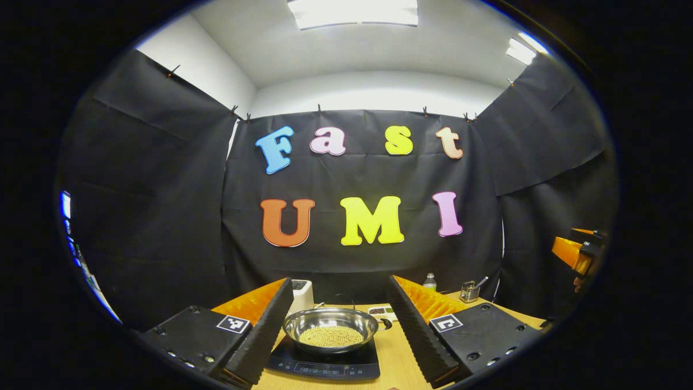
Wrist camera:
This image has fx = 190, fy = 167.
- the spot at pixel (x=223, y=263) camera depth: 804 millimetres.
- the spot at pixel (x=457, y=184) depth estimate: 958 millimetres.
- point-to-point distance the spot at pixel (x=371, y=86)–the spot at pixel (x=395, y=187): 1769 millimetres.
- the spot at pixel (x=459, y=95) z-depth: 1721 millimetres.
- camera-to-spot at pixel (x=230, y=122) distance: 1073 millimetres.
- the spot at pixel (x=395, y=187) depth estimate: 1015 millimetres.
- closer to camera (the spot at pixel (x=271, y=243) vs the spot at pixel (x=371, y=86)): The spot at pixel (x=271, y=243).
